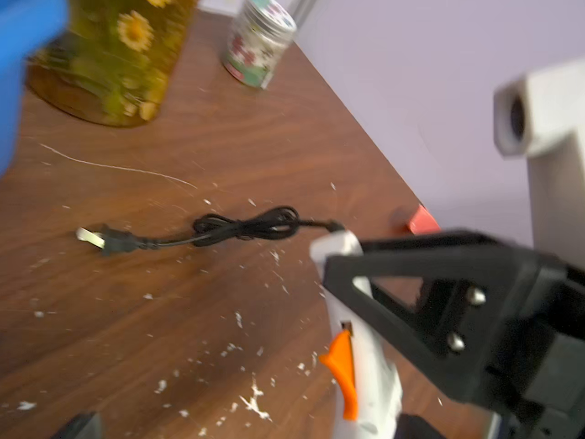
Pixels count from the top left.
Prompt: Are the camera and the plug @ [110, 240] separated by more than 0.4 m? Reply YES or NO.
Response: NO.

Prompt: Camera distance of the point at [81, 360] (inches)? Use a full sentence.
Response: The point at [81, 360] appears at a camera distance of 6.8 in.

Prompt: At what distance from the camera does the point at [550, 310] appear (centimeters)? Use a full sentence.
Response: From the viewpoint of this photo, the point at [550, 310] is 14.2 cm away.

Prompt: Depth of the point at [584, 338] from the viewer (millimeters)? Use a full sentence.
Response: The range from the camera to the point at [584, 338] is 128 mm.

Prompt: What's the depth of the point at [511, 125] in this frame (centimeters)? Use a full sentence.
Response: The point at [511, 125] is at a depth of 16.5 cm.

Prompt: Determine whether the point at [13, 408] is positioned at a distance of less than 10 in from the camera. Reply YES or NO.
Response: YES.

